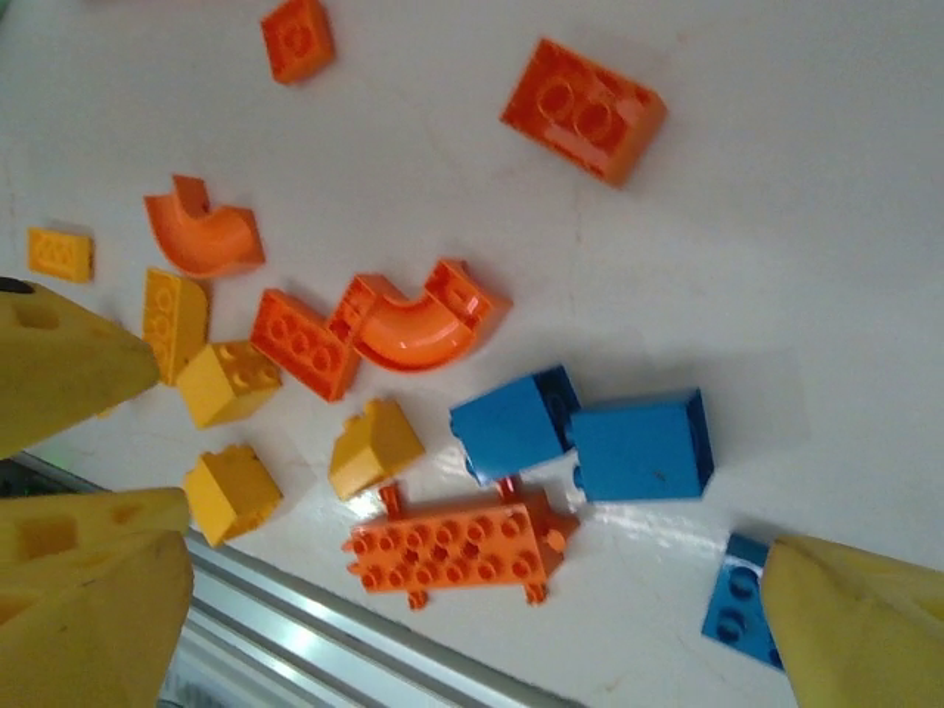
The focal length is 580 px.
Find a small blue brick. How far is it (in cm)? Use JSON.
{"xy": [643, 449], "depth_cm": 18.7}
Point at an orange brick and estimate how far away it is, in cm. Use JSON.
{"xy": [595, 117], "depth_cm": 19.7}
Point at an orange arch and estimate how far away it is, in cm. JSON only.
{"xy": [208, 244], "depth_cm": 31.3}
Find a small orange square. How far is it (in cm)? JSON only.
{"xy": [297, 30], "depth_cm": 27.5}
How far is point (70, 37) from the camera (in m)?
0.385
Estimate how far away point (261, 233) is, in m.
0.310
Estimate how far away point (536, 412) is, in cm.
20.5
